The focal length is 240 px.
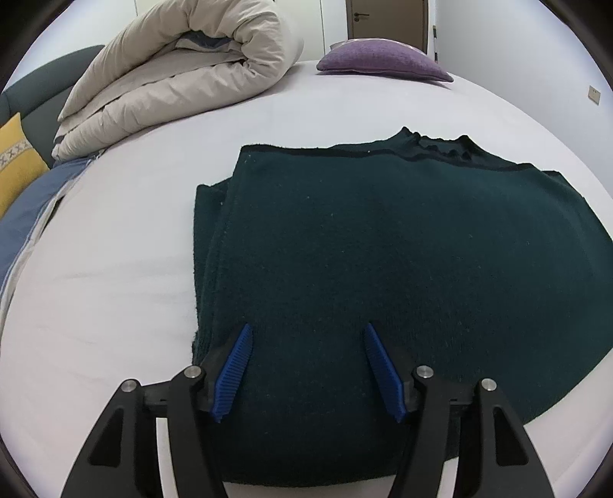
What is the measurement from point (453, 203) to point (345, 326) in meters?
0.122

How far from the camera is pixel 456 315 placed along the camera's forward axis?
0.102m

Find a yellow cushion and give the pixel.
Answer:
(17, 161)

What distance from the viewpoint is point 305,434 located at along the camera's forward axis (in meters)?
0.081

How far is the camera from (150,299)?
14.8 centimetres

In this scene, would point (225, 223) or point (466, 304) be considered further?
point (225, 223)

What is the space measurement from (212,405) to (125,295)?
15.2cm

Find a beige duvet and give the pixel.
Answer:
[184, 72]

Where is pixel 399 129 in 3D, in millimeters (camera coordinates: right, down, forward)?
(128, -186, 267)

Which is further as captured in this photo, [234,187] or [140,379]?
[234,187]

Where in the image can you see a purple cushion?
[383,59]

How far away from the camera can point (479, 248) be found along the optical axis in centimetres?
12.1

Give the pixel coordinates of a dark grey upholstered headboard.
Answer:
[46,88]

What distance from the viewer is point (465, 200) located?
14.7cm

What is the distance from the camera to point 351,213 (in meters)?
0.146

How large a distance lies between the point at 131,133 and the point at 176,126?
0.214 m

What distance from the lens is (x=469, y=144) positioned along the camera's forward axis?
8.40 inches

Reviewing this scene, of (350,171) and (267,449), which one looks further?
(350,171)

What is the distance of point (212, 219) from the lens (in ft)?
0.515

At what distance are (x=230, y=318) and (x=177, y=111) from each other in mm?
536

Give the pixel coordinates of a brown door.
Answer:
(385, 19)

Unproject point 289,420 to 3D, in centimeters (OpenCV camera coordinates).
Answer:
(-0.7, 6.7, 8.5)

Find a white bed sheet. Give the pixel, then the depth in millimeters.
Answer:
(114,249), 186 millimeters
